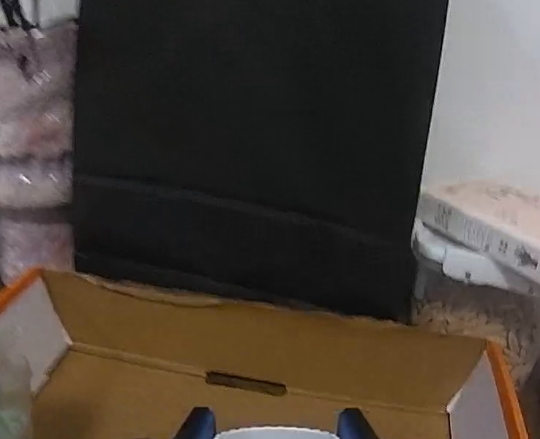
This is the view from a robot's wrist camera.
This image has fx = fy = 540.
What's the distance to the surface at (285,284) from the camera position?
The surface at (285,284) sits about 14.4 inches away.
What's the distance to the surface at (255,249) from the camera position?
The surface at (255,249) sits about 14.4 inches away.
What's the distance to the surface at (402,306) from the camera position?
The surface at (402,306) sits about 13.7 inches away.
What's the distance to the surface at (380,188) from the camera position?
The surface at (380,188) sits about 12.6 inches away.
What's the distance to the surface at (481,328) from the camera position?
The surface at (481,328) sits about 13.6 inches away.
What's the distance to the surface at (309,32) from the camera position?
The surface at (309,32) sits about 12.1 inches away.
